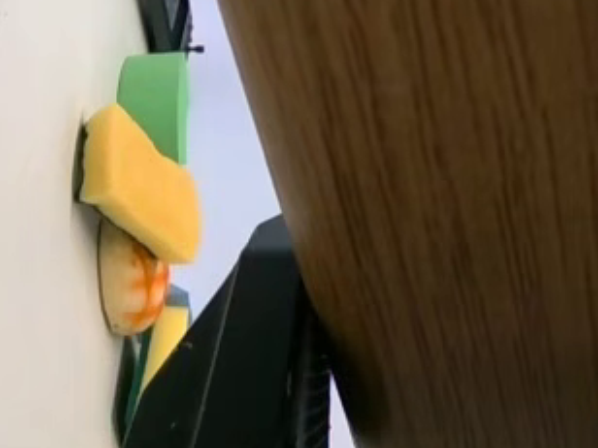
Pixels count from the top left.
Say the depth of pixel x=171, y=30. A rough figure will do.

0.63 meters.

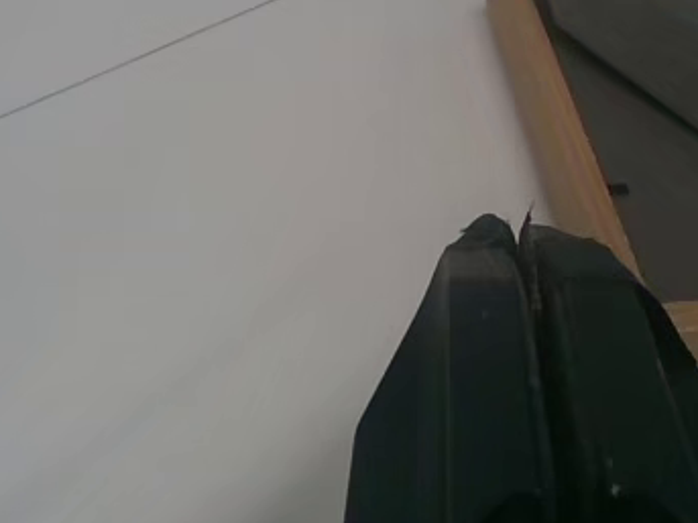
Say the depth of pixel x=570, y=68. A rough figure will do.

0.22 meters.

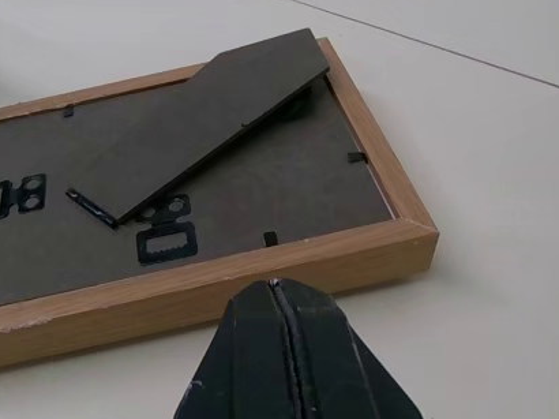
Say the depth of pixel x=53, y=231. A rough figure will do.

0.17 meters.

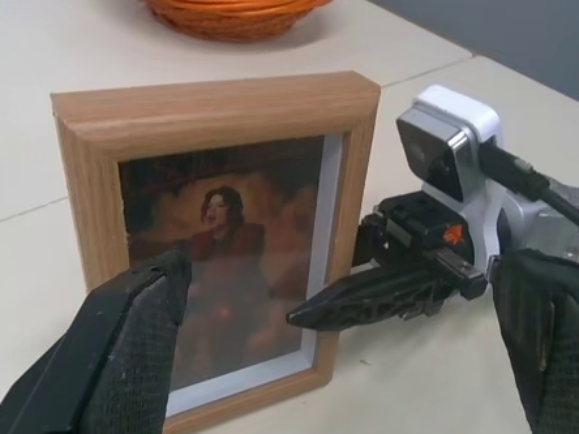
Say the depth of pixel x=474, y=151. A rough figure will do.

0.21 meters.

